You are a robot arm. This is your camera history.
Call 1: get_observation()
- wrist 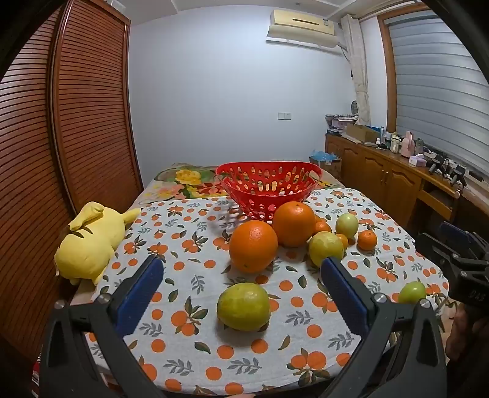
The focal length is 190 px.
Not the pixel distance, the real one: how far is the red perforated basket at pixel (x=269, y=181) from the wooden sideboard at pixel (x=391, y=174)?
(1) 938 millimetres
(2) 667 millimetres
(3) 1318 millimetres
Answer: 3
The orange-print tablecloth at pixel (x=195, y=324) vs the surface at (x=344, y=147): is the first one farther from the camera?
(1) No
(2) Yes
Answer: 1
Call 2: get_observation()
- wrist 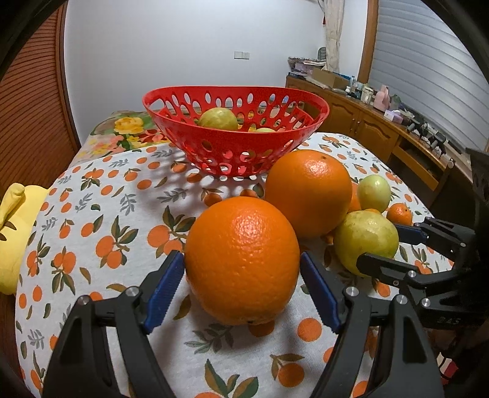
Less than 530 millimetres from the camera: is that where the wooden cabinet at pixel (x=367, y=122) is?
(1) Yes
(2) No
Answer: 2
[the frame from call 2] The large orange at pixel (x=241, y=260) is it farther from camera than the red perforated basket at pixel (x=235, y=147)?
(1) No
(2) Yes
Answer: 1
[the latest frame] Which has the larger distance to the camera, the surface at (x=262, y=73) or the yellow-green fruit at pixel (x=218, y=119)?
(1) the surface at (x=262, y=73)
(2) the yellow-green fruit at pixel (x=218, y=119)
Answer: 1
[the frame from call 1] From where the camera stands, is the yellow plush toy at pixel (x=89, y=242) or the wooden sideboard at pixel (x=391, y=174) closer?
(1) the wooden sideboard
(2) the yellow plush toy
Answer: 2
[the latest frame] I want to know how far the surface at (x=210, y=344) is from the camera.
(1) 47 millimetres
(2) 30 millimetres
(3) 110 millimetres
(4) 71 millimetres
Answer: 3
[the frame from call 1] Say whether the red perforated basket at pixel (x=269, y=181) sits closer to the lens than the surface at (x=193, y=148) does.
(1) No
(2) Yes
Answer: 2
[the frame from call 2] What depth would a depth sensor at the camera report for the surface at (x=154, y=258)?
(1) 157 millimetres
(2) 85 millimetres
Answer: 1
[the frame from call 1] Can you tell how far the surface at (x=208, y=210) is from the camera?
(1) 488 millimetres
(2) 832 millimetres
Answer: 1
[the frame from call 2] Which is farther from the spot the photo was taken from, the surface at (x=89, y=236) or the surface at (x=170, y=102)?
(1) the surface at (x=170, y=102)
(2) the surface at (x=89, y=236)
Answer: 1
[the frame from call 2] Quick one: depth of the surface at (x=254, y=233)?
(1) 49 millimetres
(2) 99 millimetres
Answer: 2
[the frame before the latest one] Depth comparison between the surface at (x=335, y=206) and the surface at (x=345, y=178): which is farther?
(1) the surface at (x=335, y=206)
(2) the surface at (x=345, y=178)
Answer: 2
